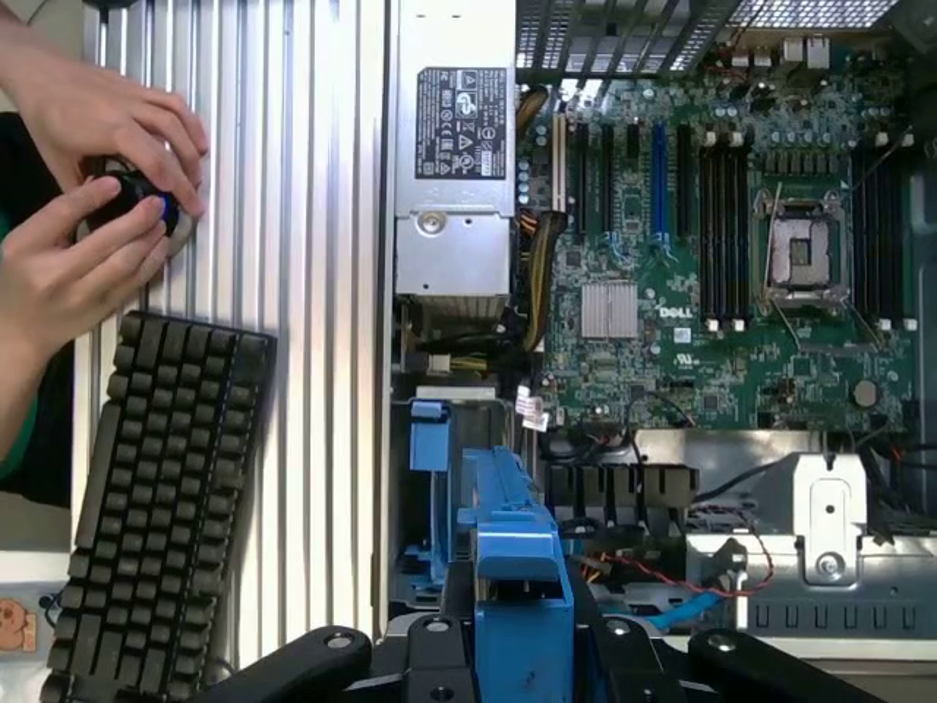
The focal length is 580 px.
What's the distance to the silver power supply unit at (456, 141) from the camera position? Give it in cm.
approx. 31.7 cm

